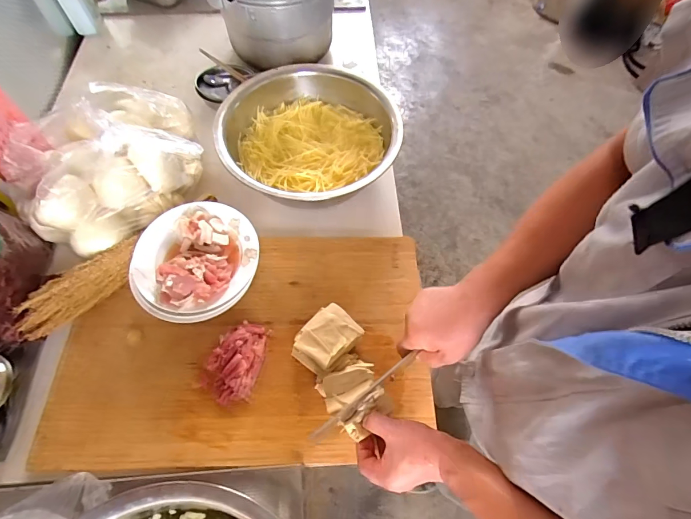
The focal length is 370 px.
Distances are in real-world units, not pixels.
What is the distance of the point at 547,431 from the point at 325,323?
0.325m

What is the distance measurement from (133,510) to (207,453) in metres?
0.153

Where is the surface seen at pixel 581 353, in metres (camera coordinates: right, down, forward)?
(0.152, 0.061, 0.241)

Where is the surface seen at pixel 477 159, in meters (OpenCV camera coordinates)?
(0.689, -0.524, 1.948)

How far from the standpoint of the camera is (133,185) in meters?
0.650

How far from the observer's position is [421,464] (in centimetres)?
44.5

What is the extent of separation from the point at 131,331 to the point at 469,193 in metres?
1.631

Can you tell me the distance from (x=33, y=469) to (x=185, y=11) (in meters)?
1.215

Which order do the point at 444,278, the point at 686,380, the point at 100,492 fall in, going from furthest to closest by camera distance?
1. the point at 444,278
2. the point at 100,492
3. the point at 686,380

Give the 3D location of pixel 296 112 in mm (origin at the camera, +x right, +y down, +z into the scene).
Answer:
(-110, -330, 839)

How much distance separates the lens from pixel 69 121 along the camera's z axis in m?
0.759

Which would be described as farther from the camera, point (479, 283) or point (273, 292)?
point (273, 292)

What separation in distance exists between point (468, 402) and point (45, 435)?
622 millimetres

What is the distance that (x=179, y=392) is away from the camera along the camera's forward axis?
57.5 cm

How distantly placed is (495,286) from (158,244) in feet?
1.784

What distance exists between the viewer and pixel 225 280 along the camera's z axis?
2.008 ft

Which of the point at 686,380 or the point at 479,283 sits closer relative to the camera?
the point at 686,380

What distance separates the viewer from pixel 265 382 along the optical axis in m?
0.585

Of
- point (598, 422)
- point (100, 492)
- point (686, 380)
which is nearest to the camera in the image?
point (686, 380)

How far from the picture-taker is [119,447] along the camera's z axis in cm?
54.0

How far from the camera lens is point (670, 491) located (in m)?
0.214

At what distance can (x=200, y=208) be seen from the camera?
0.670 meters

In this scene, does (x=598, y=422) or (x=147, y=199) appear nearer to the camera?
(x=598, y=422)
